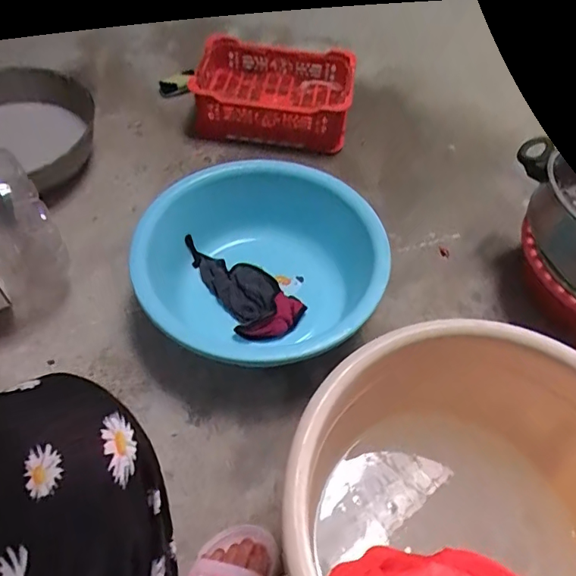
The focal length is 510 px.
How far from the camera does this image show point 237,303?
801 mm

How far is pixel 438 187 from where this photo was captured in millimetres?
1008

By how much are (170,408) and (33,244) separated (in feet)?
1.054

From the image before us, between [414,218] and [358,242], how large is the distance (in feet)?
0.707

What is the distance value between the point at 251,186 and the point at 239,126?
312 mm

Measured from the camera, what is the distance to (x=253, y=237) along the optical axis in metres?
0.876

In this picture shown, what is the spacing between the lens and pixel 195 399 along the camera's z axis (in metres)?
0.729

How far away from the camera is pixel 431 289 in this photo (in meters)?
0.864

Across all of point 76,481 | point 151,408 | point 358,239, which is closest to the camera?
point 76,481

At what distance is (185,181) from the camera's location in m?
0.793

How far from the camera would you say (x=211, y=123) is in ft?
3.332

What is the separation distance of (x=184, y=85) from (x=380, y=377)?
0.911m

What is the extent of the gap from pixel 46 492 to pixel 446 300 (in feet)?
2.385

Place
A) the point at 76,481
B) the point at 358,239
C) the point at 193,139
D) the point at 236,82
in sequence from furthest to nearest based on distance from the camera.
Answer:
1. the point at 236,82
2. the point at 193,139
3. the point at 358,239
4. the point at 76,481

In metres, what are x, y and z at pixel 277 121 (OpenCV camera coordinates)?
(-0.022, -0.334, 1.021)

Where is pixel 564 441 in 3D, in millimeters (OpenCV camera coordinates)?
(287, 160, 528)

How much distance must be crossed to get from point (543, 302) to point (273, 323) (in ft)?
1.458

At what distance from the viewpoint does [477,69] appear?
1.272m

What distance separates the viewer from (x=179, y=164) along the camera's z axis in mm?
1021

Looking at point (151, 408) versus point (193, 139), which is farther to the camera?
point (193, 139)

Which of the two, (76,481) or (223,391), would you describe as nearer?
(76,481)

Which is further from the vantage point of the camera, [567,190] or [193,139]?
[193,139]

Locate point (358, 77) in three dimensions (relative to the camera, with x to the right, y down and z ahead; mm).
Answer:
(181, -536, 1294)
